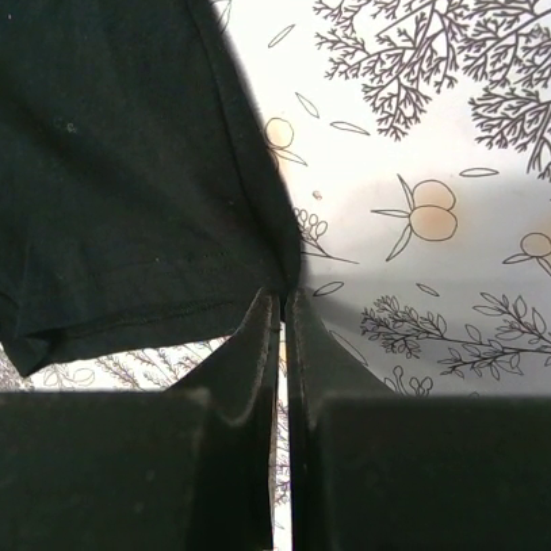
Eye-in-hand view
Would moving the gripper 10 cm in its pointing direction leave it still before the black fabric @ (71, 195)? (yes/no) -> No
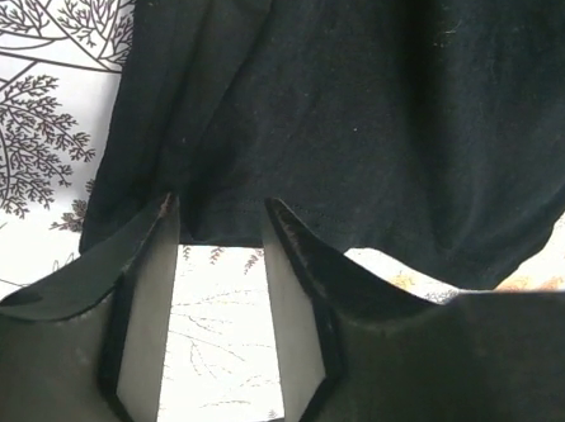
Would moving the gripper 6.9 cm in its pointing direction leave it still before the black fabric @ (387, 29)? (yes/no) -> No
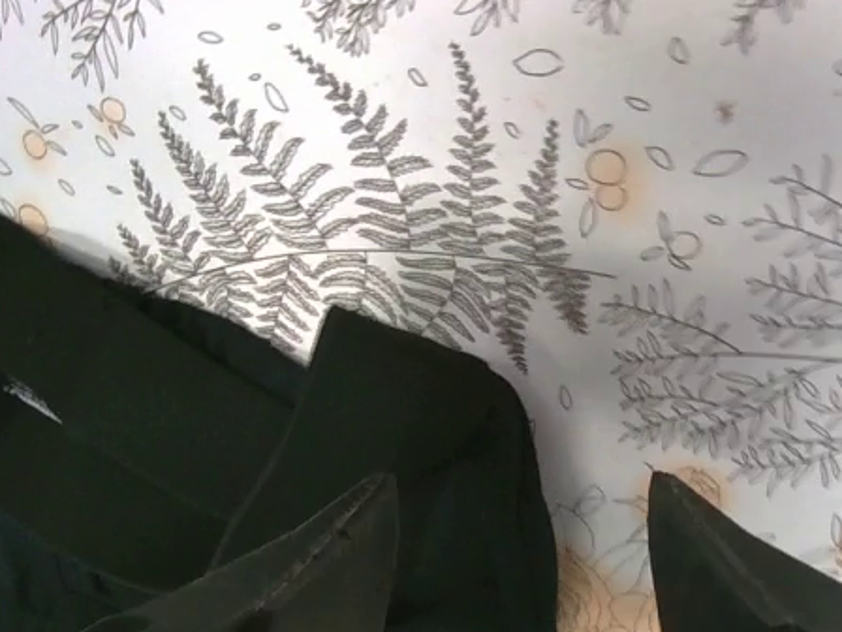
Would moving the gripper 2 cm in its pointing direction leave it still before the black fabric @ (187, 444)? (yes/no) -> Yes
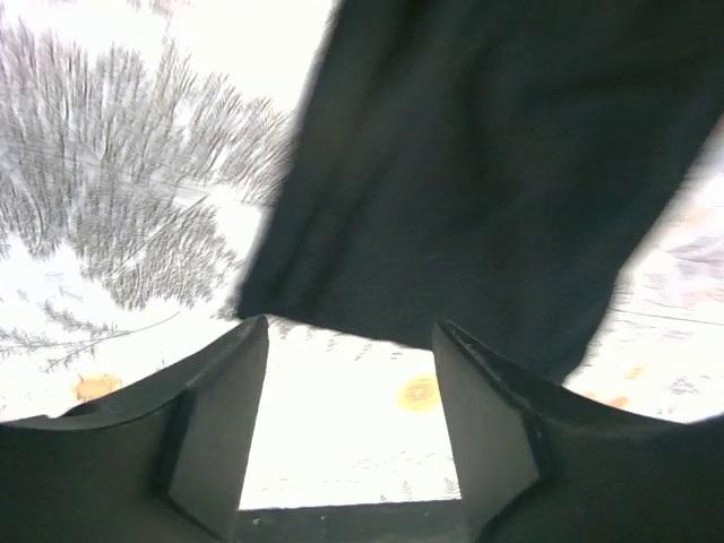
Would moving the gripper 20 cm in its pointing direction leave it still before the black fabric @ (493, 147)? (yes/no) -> No
